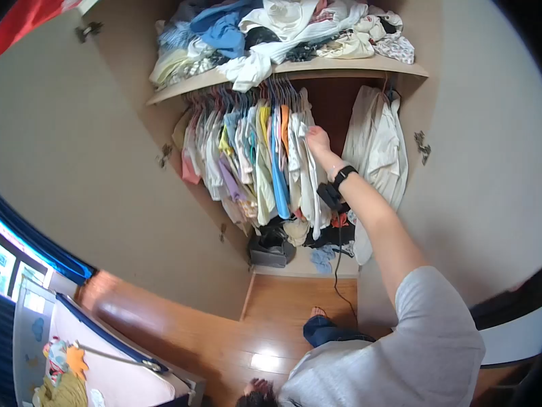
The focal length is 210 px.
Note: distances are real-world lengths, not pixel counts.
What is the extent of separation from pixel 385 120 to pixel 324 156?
30.1 centimetres

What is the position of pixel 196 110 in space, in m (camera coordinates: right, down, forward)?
(-0.266, -0.345, 0.679)

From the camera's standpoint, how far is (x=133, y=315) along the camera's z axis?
1.481 meters

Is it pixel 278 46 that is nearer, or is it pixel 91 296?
pixel 278 46

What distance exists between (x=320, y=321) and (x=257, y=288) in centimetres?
53.5

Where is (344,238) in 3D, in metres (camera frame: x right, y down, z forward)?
(0.505, 0.234, 1.341)

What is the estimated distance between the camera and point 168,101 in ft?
1.878

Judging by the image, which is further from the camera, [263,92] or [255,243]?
[255,243]

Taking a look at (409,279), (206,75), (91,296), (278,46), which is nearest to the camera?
(409,279)

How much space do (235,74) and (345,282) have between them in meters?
1.345

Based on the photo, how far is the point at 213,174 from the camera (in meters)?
0.697

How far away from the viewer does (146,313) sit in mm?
1516

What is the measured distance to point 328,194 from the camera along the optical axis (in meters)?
0.460

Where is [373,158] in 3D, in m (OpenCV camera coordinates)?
(0.359, -0.158, 0.653)

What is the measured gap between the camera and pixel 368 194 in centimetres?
35.6

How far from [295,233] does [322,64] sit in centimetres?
118.2

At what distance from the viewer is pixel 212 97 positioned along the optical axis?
0.667 m

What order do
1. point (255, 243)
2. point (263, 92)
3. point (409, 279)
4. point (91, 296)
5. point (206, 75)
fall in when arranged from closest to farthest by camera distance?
1. point (409, 279)
2. point (206, 75)
3. point (263, 92)
4. point (255, 243)
5. point (91, 296)

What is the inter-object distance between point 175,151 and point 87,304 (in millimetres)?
2420

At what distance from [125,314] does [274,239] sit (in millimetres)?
1703

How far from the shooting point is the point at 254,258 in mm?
1407

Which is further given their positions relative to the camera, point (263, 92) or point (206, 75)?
point (263, 92)

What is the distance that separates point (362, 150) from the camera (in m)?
0.857
